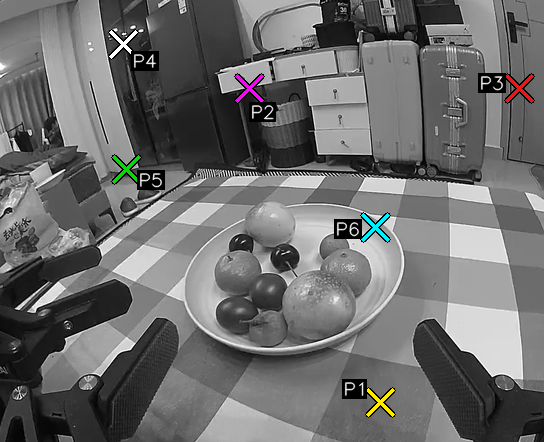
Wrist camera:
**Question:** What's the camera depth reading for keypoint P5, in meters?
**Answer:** 3.24 metres

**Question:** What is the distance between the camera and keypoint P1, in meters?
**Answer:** 0.15 metres

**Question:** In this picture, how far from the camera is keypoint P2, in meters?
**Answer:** 2.04 metres

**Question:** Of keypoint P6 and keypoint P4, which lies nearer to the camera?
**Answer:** keypoint P6

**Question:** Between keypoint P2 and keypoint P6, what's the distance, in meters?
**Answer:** 2.05 metres

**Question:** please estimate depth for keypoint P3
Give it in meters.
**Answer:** 1.26 metres

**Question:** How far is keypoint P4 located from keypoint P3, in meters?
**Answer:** 3.51 metres

